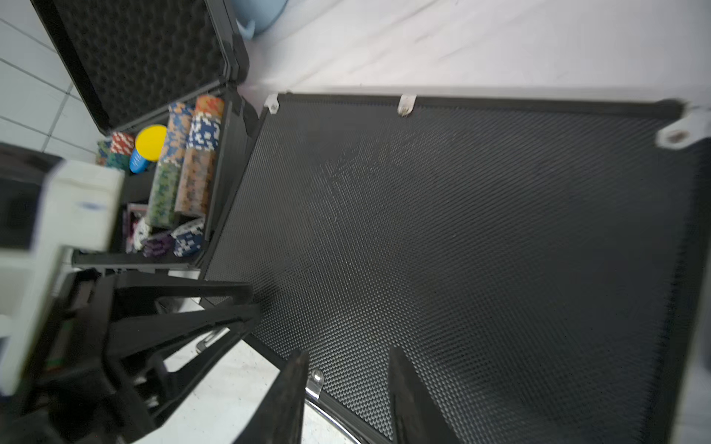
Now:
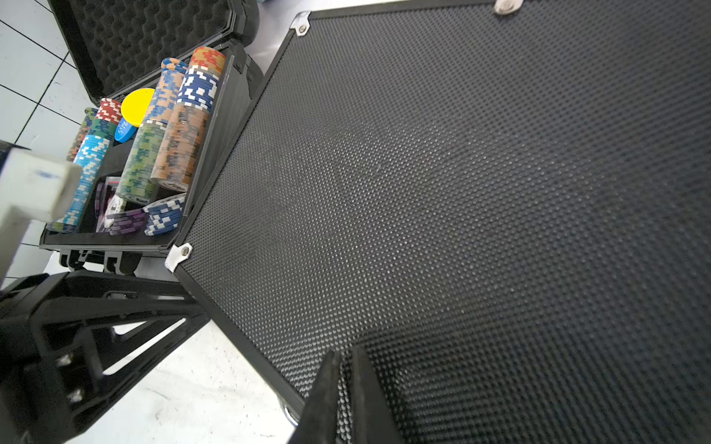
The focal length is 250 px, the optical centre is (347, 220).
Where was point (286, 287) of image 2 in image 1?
[291, 295]
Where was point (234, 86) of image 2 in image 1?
[234, 128]
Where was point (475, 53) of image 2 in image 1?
[407, 137]
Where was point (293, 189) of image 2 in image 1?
[291, 226]
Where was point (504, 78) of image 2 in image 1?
[423, 159]
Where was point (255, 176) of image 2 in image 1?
[262, 214]
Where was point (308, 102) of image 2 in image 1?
[297, 158]
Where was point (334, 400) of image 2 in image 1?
on the gripper
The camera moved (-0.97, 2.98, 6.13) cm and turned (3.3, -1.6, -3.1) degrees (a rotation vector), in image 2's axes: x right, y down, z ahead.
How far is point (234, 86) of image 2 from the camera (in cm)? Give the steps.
Same point in image 1: (234, 128)
Lens distortion: small, but non-square pixels can throw off triangulation
Depth ≈ 24.8 cm
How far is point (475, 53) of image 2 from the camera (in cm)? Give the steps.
Same point in image 1: (407, 137)
Lens distortion: small, but non-square pixels can throw off triangulation
Depth ≈ 11.5 cm
